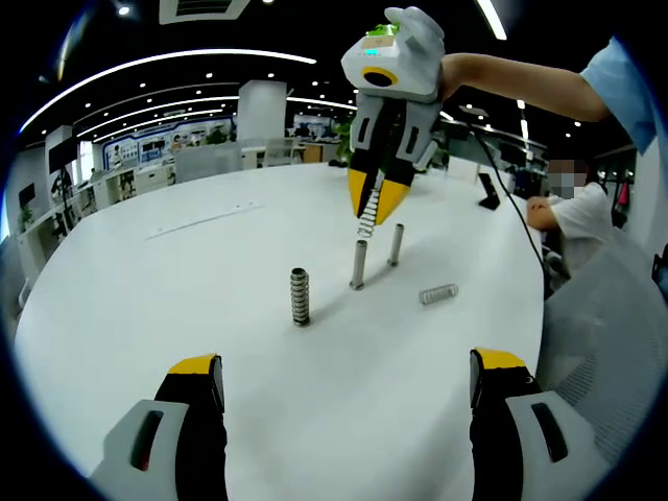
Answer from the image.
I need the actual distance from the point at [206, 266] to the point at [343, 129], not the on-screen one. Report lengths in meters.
0.708 meters
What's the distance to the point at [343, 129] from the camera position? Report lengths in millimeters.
746 millimeters
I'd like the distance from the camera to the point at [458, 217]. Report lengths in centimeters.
54.5 centimeters
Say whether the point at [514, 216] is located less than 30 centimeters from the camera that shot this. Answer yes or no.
No
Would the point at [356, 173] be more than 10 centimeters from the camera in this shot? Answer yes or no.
Yes
